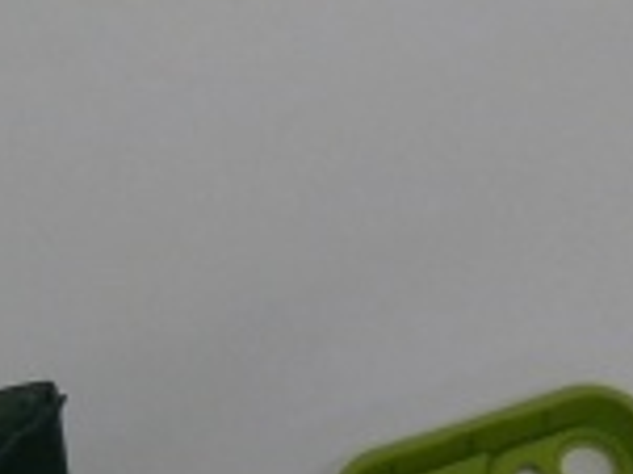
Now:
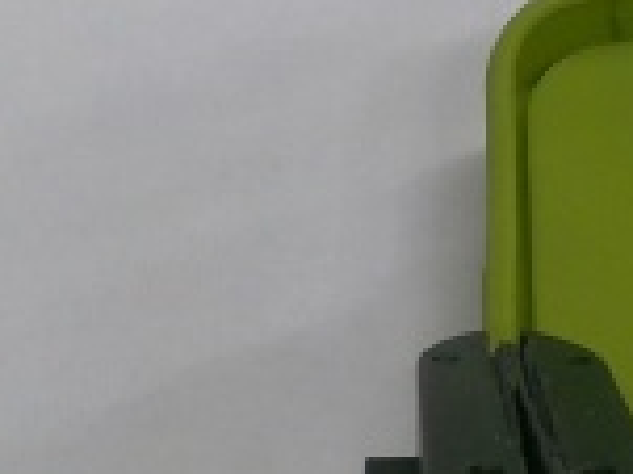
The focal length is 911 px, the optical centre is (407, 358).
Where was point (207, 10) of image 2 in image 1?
[162, 409]
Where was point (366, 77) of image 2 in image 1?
[290, 448]
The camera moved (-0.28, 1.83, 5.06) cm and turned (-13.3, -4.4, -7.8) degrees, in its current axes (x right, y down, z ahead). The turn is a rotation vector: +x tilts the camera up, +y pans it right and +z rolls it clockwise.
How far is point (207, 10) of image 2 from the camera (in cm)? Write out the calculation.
Match in image 1: (162, 409)
Lens distortion: small
Corrected for the turn = (162, 409) rotated by (13.3, 4.4, 7.8) degrees = (242, 168)
Parallax in y = 168 - 10 = 158 px
Pixels from centre = 168 - 358 = -190 px
Depth = (focal length * move down - pixels from centre * move ahead) / parallax = (911 * 1.83 - (-190) * 5.06) / 158 = (1667.13 - (-961.4)) / 158 = 2628.53 / 158 = 16.6 cm
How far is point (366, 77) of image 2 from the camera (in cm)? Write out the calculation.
Match in image 1: (290, 448)
Lens distortion: small
Corrected for the turn = (290, 448) rotated by (13.3, 4.4, 7.8) degrees = (364, 224)
Parallax in y = 224 - 77 = 147 px
Pixels from centre = 224 - 358 = -134 px
Depth = (focal length * move down - pixels from centre * move ahead) / parallax = (911 * 1.83 - (-134) * 5.06) / 147 = (1667.13 - (-678.04)) / 147 = 2345.17 / 147 = 16.0 cm
